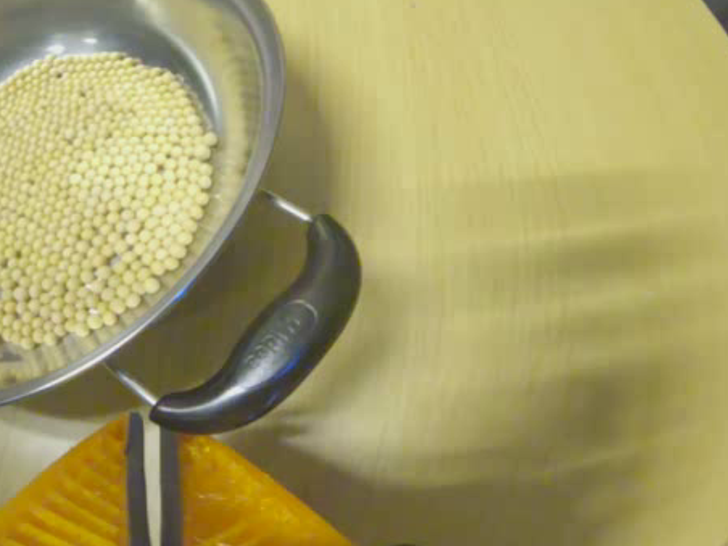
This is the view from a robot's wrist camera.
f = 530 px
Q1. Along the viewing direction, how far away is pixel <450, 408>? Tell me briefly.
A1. I'd estimate 214 mm.

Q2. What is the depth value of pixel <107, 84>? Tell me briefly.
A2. About 244 mm from the camera.

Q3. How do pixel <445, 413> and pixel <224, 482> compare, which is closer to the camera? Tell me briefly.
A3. I'd say pixel <224, 482>.

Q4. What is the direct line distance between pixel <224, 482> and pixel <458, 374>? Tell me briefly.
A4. That's roughly 129 mm.

